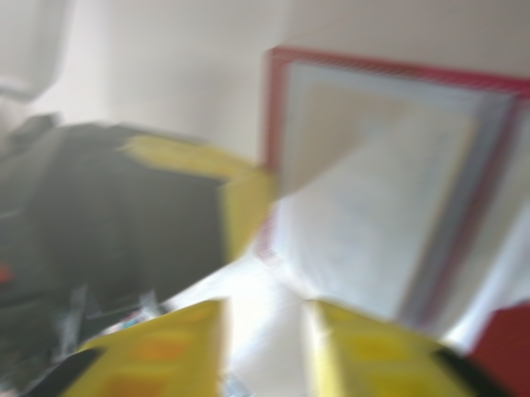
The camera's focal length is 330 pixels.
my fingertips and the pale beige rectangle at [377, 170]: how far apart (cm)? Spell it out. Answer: Six centimetres
